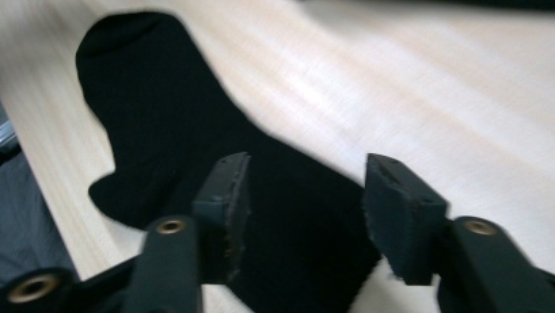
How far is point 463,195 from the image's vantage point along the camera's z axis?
0.425ft

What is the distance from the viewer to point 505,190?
0.127 meters

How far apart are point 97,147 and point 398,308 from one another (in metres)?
0.187

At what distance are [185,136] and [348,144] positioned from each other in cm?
9.3

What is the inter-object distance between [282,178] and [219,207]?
0.258 ft

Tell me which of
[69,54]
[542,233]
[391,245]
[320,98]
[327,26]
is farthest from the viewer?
[69,54]

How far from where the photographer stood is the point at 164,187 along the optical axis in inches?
6.36

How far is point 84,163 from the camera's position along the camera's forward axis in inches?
7.11

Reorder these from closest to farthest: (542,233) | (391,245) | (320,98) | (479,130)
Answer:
1. (391,245)
2. (542,233)
3. (479,130)
4. (320,98)

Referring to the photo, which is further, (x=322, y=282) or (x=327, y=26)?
(x=327, y=26)

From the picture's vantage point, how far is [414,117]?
150 millimetres

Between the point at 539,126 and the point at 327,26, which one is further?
the point at 327,26

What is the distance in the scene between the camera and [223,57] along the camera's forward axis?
196 mm

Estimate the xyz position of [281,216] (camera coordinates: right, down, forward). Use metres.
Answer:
(0.002, 0.027, 0.133)

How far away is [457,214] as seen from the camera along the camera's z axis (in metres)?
0.127

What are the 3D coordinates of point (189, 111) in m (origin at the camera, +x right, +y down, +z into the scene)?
(-0.054, -0.027, 0.181)

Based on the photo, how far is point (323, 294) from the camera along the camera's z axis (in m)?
0.123

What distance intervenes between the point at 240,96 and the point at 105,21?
0.150m

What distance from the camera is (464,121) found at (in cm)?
14.4

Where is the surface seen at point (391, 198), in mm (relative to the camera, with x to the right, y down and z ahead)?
(29, 11, 74)

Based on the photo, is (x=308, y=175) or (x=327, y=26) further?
(x=327, y=26)

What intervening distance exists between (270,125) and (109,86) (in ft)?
0.405

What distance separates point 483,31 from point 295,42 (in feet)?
0.354
